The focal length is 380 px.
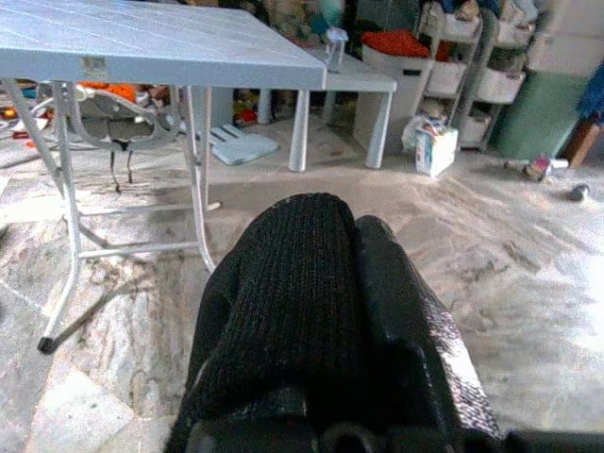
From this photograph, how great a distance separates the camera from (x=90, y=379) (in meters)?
0.892

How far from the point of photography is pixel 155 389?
88.8cm

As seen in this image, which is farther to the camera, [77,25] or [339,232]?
[77,25]

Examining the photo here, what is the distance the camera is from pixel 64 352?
0.941 meters

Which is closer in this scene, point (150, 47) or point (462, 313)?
point (150, 47)

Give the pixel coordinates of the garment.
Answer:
[302, 284]

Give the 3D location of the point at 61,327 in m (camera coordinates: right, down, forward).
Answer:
(-0.628, 0.277, 0.995)

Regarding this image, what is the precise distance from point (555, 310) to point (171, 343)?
1.200 m

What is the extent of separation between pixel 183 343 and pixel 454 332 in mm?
1023

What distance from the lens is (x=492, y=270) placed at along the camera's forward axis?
139.0cm

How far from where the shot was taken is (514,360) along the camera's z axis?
3.499 ft

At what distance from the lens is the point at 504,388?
98.8 cm

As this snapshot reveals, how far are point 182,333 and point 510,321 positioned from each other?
978 millimetres

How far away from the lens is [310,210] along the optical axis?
8.5 centimetres

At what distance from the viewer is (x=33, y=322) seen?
100.3 cm

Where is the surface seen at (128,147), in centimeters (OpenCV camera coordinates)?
(-46.8, -19.9, 102.8)

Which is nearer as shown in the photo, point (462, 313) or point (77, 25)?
point (77, 25)

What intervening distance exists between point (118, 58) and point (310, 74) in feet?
0.966
